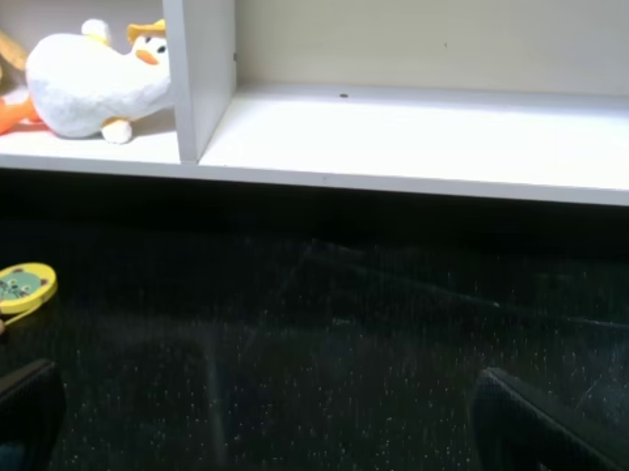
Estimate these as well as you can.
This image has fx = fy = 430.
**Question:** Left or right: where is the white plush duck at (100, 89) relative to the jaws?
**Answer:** The answer is left.

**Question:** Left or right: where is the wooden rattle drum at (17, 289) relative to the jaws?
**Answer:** The answer is left.

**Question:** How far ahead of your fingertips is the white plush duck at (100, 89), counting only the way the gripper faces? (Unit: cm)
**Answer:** Estimated 24.7 cm.

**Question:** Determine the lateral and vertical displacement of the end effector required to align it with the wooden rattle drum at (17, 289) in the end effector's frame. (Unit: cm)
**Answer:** Go 18.9 cm to the left and 10.9 cm down.

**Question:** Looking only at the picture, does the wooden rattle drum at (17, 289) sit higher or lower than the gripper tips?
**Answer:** The wooden rattle drum at (17, 289) is higher in the picture.

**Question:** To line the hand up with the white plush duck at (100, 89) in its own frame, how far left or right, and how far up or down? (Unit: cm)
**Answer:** To center the white plush duck at (100, 89) on the tool axis, the gripper moves 12.5 cm to the left and 2.3 cm up.

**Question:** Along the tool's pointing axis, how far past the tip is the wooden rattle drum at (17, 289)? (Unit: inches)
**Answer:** Roughly 7.2 in.

